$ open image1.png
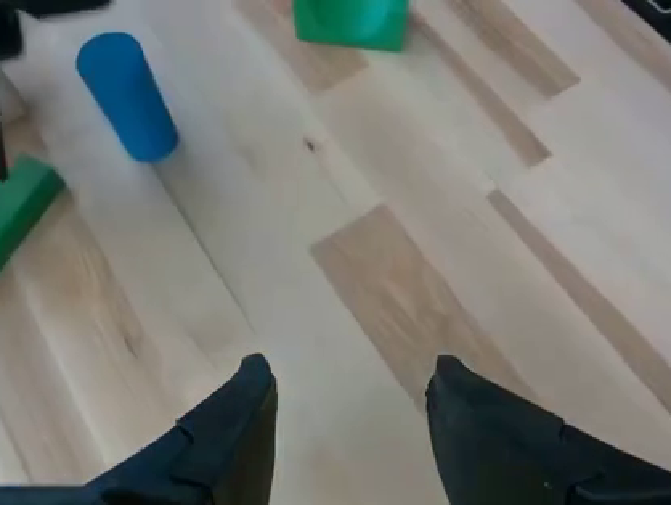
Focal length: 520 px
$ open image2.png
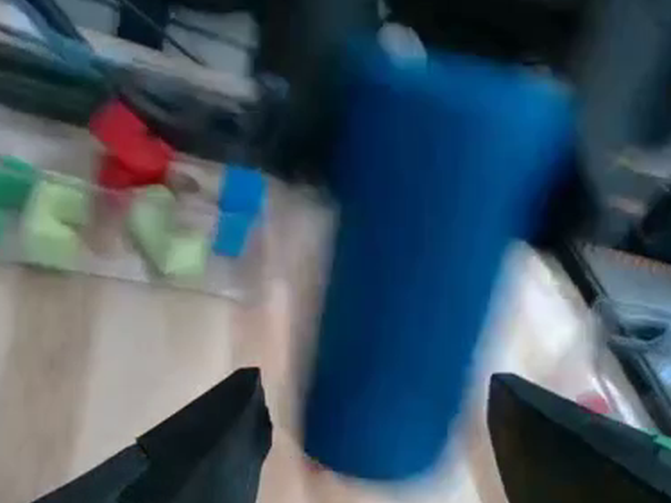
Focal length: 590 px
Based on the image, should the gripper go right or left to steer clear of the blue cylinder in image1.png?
right

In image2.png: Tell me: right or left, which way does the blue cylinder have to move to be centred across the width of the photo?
left

